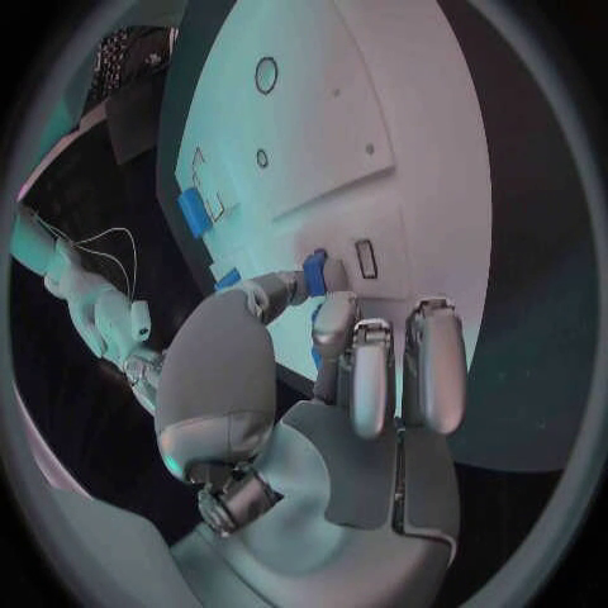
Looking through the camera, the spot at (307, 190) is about 0.108 m away.
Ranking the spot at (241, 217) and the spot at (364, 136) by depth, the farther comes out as the spot at (241, 217).
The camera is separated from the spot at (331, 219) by 0.113 m.
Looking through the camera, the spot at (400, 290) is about 0.105 m away.
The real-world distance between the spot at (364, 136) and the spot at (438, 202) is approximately 0.048 m.
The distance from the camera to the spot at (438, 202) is 0.069 m.
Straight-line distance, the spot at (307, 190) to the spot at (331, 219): 0.023 m.
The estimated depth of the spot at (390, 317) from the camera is 0.125 m.
